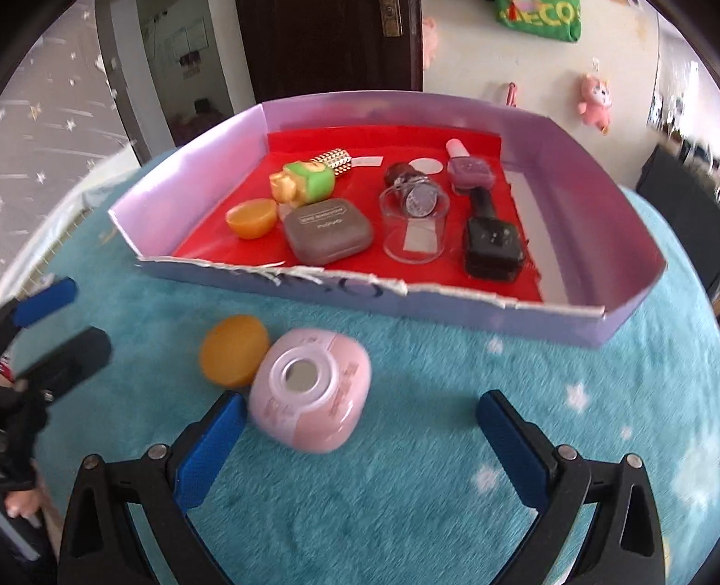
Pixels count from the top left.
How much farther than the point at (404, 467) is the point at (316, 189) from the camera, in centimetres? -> around 9.7 cm
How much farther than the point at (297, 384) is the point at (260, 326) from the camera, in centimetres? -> around 2.8 cm
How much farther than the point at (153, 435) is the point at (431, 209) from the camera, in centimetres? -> around 7.6 cm
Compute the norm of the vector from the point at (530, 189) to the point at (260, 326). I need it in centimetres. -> around 25.2 cm
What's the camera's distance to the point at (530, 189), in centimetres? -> around 21.6 cm
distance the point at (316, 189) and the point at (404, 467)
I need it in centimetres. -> around 17.9 cm
